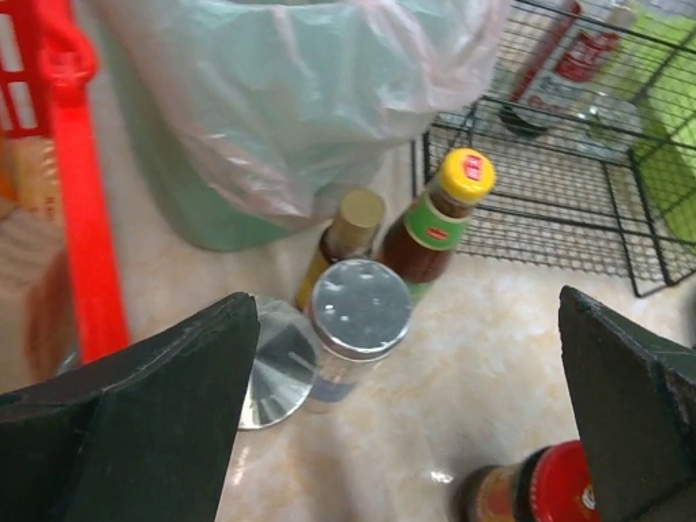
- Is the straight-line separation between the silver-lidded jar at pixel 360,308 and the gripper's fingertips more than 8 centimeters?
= yep
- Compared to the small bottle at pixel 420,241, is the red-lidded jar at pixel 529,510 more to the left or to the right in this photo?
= right
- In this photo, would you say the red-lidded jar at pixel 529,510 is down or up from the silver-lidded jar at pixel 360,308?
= down
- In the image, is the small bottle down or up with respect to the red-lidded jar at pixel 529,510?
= up
